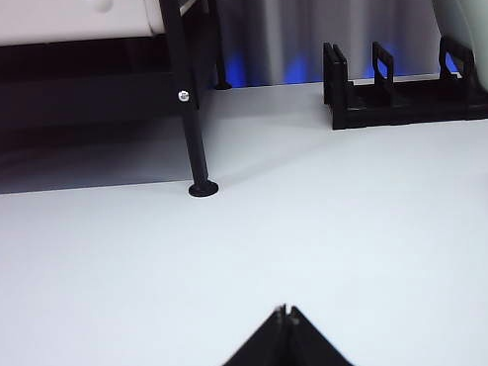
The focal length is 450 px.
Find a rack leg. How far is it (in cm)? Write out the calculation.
Pixel: (203, 188)
Edge pixels: (196, 110), (204, 196)
Apparent span = √((204 - 196)² + (196 - 110)²) = 86 px
Actual span ≈ 8.2 cm
Depth = focal length · actual span / apparent span = 450 · 8.2 / 86 = 42.9 cm
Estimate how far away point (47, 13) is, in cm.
34.3
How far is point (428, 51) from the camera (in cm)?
72.2
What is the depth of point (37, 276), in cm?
33.8
